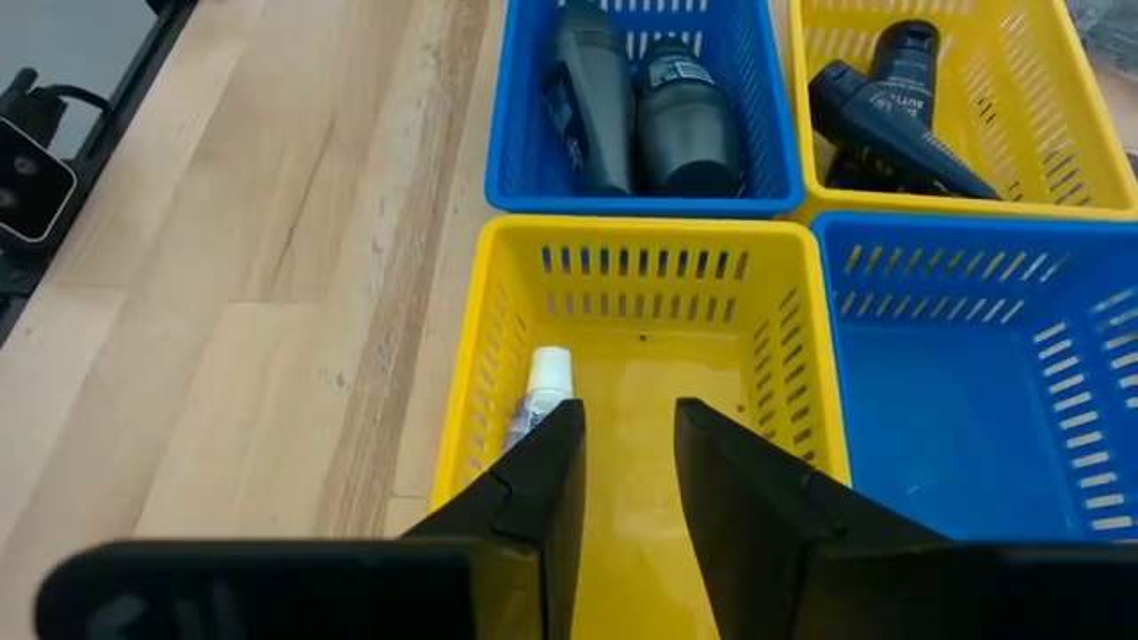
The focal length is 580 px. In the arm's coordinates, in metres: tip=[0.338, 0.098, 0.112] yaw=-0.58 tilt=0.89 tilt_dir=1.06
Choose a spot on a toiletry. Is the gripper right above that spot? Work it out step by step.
Toiletry: pixel (587, 86)
Where the gripper would land: (625, 532)
Error right in the picture ≈ -0.009 m
Error up in the picture ≈ 0.175 m
Picture right, in the arm's axes = (cos(yaw), sin(yaw)) = (cos(-0.58), sin(-0.58)) = (0.836, -0.548)
Picture up, in the arm's axes = (-sin(yaw), cos(yaw)) = (0.548, 0.836)
Move = error right × picture right + error up × picture up = -0.009 × (0.836, -0.548) + 0.175 × (0.548, 0.836) = (0.088, 0.151) m
New position = tip + move = (0.338, 0.098) + (0.088, 0.151) = (0.426, 0.249) m
Length of the move = √(0.088² + 0.151²) = 0.175 m
Lined up (within 0.02 m)? 0.175 ≥ 0.02, so no
